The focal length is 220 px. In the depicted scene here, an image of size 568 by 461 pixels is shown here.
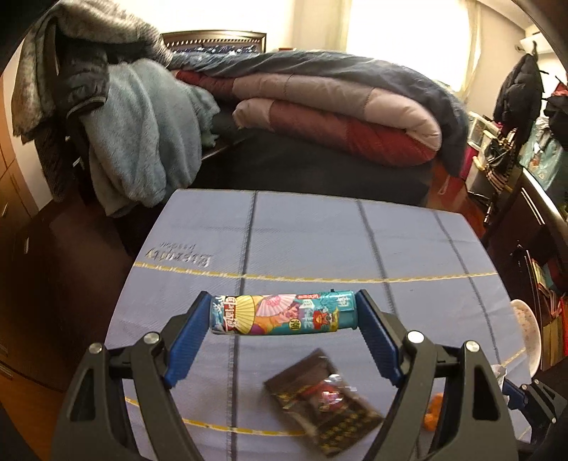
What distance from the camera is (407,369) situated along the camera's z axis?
0.187 feet

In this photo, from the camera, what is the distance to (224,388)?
0.475ft

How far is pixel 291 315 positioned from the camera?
0.344ft

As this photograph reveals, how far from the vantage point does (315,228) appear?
0.936 ft

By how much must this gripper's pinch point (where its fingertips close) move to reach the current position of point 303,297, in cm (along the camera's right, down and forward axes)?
(1.0, -0.2, -1.8)

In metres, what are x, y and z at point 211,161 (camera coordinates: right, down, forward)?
(-0.214, -0.214, 0.579)

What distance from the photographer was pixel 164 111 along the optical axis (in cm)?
36.2

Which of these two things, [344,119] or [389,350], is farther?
[344,119]

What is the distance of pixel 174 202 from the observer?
0.305 meters

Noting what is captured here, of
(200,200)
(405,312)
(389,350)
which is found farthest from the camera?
(200,200)

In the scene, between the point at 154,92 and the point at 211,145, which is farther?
the point at 211,145

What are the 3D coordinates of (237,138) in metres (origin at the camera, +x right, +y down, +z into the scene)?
(-0.147, -0.295, 0.609)

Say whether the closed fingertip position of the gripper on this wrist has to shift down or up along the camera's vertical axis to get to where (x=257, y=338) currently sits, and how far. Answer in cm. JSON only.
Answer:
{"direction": "down", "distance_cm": 5.9}

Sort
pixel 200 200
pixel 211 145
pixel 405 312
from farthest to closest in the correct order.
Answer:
pixel 211 145
pixel 200 200
pixel 405 312

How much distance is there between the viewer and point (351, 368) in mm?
164

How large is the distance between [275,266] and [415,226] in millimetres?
235

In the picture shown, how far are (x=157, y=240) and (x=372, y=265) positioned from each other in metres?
0.275

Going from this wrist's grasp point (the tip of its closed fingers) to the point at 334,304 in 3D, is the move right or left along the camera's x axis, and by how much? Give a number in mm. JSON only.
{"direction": "right", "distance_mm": 26}

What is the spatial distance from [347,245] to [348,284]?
5.8 cm

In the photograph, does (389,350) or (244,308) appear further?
(244,308)

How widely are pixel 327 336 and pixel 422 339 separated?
133 mm

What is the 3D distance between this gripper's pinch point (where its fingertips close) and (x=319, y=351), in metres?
0.069

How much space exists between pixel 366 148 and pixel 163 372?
484 mm

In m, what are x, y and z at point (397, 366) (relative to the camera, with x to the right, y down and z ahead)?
(0.040, 0.047, 0.060)

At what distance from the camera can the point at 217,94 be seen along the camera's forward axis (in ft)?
1.896

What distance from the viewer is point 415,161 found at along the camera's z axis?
0.376 metres

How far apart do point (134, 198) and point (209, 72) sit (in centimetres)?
53.7
